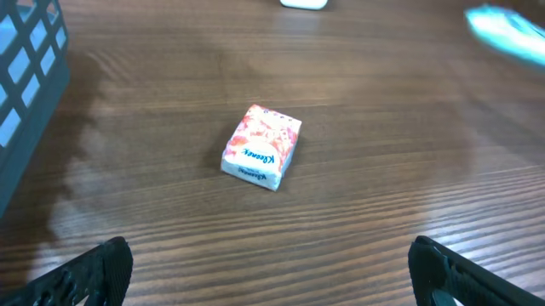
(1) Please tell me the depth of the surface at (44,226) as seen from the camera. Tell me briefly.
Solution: The surface at (44,226) sits 19.7 cm from the camera.
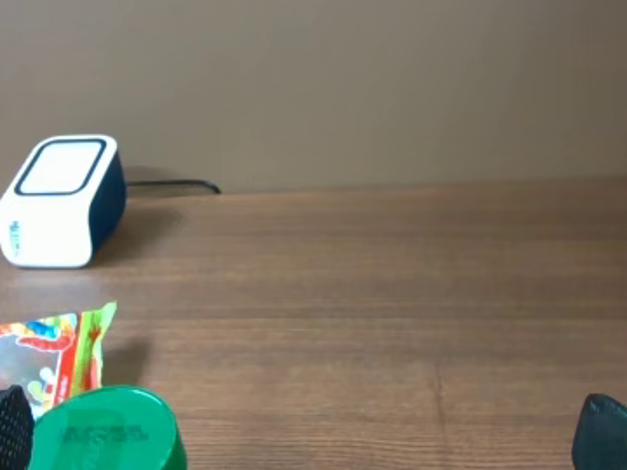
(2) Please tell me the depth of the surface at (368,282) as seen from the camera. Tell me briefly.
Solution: The surface at (368,282) sits 46.1 cm from the camera.
